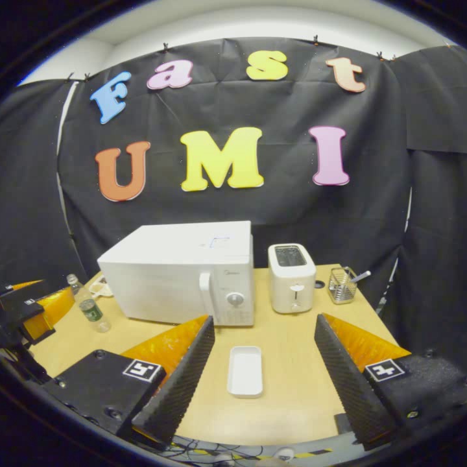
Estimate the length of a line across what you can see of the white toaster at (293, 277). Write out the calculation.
Real size ≈ 13.1 cm
Edges: (270, 279), (315, 276)
Size in pixels = √((315 − 270)² + (279 − 276)²) = 45 px
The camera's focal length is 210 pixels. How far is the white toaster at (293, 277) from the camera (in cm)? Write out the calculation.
Depth = focal length × real size / size in pixels = 210 × 13.1 / 45 = 61.1 cm
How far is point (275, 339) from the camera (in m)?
0.512
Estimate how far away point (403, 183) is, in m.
0.824
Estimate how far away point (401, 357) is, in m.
0.065
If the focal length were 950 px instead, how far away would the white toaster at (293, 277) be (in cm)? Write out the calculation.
Depth = focal length × real size / size in pixels = 950 × 13.1 / 45 = 276.6 cm
